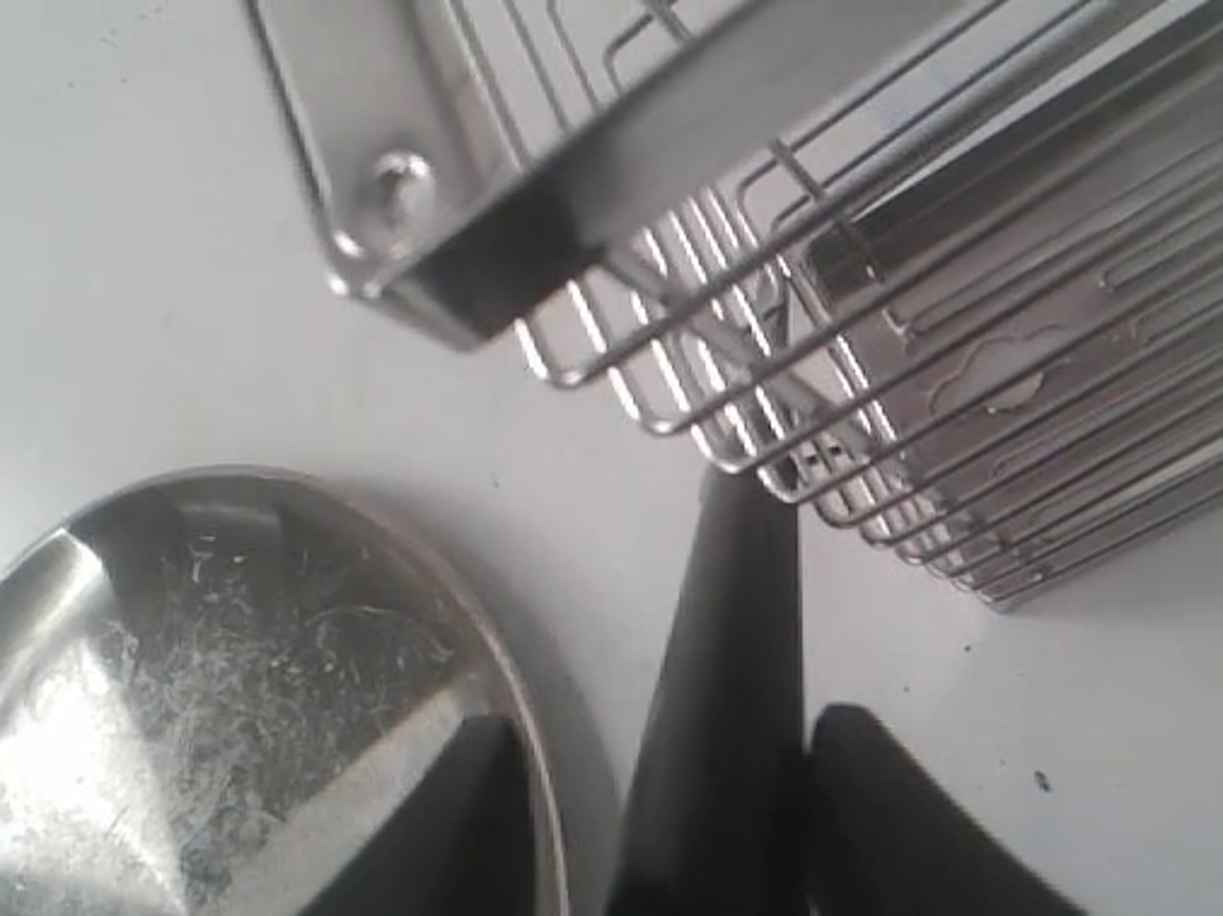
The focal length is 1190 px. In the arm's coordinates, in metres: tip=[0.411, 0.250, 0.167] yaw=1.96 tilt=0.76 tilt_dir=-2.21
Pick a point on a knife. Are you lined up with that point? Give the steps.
Knife: pixel (711, 801)
Spot straight below the gripper: (948, 867)
Error right in the picture ~ 0.011 m (as if seen from straight overhead; perspective puts the point's pixel left of the landing spot)
Error up in the picture ~ 0.004 m
Picture right, in the arm's axes = (cos(yaw), sin(yaw)) = (cos(1.96), sin(1.96)) = (-0.379, 0.925)
Picture up, in the arm's axes = (-sin(yaw), cos(yaw)) = (-0.925, -0.379)
Move = error right * picture right + error up * picture up = 0.011 * (-0.379, 0.925) + 0.004 * (-0.925, -0.379) = (-0.008, 0.009) m
New position = tip + move = (0.411, 0.250) + (-0.008, 0.009) = (0.403, 0.259) m
Length of the move = sqrt((-0.008)**2 + 0.009**2) = 0.012 m
Lined up (within 0.02 m)? 0.012 < 0.02, so yes
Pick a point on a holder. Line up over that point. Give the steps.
Holder: pixel (690, 134)
Spot straight below the gripper: (948, 867)
Error right in the picture ~ 0.022 m (as if seen from straight overhead; perspective puts the point's pixel left of the landing spot)
Error up in the picture ~ 0.051 m
Picture right, in the arm's axes = (cos(yaw), sin(yaw)) = (cos(1.96), sin(1.96)) = (-0.379, 0.925)
Picture up, in the arm's axes = (-sin(yaw), cos(yaw)) = (-0.925, -0.379)
Move = error right * picture right + error up * picture up = 0.022 * (-0.379, 0.925) + 0.051 * (-0.925, -0.379) = (-0.056, 0.001) m
New position = tip + move = (0.411, 0.250) + (-0.056, 0.001) = (0.355, 0.251) m
Length of the move = sqrt((-0.056)**2 + 0.001**2) = 0.056 m
Already lined up (within 0.02 m)? 0.056 >= 0.02, so no
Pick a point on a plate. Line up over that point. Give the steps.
Plate: pixel (37, 774)
Spot straight below the gripper: (948, 867)
Error right in the picture ~ -0.283 m
Error up in the picture ~ 0.024 m
Picture right, in the arm's axes = (cos(yaw), sin(yaw)) = (cos(1.96), sin(1.96)) = (-0.379, 0.925)
Picture up, in the arm's axes = (-sin(yaw), cos(yaw)) = (-0.925, -0.379)
Move = error right * picture right + error up * picture up = -0.283 * (-0.379, 0.925) + 0.024 * (-0.925, -0.379) = (0.085, -0.271) m
New position = tip + move = (0.411, 0.250) + (0.085, -0.271) = (0.496, -0.021) m
Length of the move = sqrt(0.085**2 + (-0.271)**2) = 0.284 m
Already lined up (within 0.02 m)? 0.284 >= 0.02, so no
